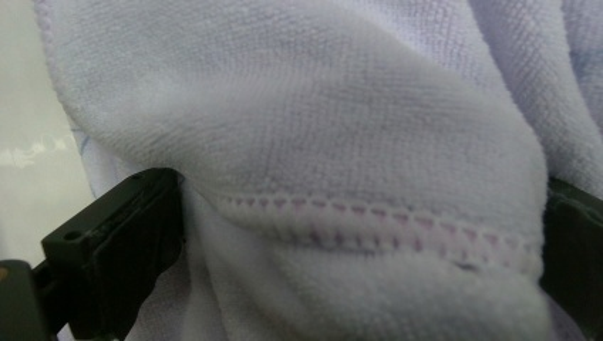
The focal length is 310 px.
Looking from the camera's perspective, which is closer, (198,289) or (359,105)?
(359,105)

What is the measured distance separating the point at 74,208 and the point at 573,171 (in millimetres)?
156

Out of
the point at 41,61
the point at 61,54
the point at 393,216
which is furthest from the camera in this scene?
the point at 41,61

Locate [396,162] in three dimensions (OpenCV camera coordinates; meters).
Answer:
(0.020, -0.001, 0.063)

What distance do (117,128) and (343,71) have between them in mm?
62

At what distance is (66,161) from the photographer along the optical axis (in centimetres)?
11.2

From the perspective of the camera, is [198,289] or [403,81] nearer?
[403,81]

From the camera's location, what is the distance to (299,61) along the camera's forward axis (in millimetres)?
70

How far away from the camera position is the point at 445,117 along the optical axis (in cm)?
6.4

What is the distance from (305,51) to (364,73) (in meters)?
0.015

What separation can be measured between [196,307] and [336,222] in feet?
0.196

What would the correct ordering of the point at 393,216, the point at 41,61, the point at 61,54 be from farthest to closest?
the point at 41,61 > the point at 61,54 > the point at 393,216

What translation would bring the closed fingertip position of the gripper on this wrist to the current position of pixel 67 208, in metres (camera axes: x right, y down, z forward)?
(-0.097, 0.007, 0.000)

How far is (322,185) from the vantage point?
0.064 metres

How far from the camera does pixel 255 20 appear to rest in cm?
7.2

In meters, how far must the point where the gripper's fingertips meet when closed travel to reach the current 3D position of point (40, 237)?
0.108

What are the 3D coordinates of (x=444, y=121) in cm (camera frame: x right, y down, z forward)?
(3.0, -1.0, 6.4)

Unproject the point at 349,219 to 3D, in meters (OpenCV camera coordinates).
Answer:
(0.010, 0.010, 0.061)

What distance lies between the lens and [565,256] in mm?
67

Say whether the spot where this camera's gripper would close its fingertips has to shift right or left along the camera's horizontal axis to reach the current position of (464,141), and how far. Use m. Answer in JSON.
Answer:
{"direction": "right", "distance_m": 0.024}

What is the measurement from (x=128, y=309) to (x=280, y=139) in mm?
50

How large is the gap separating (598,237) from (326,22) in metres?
0.072

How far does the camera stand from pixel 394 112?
6.4 centimetres

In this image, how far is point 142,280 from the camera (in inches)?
2.82

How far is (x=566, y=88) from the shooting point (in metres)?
0.076

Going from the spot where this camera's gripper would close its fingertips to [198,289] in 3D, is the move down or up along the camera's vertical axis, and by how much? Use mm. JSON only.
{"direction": "down", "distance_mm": 30}

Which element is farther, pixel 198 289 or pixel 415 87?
pixel 198 289
